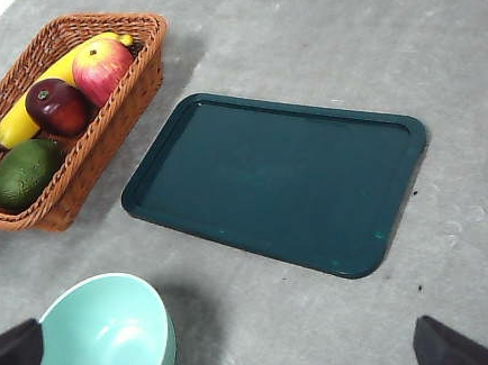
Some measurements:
Compute the depth of the dark flat tray located at (281, 180) in camera coordinates. In mm, please. Roughly is fine.
around 466 mm
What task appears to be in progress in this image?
No specific task is evident, although the gripper may be preparing to handle items on the grey surface.
Does aligning the hand with the dark flat tray located at (281, 180) involve moving right?
yes
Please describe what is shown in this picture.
The picture shows a dark teal tray, a brown wicker basket of fruit and a light mint-green bowl on a grey surface, with dark gripper tips visible at the lower edges.
